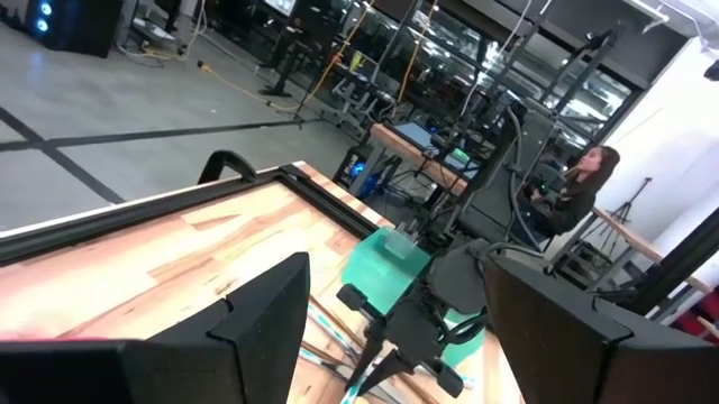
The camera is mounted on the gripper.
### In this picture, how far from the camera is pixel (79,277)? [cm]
37 cm.

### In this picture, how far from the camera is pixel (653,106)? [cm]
415 cm.

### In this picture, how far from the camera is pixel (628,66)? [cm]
415 cm.

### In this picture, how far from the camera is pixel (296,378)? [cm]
41 cm.

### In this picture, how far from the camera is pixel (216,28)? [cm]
461 cm.

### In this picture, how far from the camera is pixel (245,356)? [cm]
6 cm.

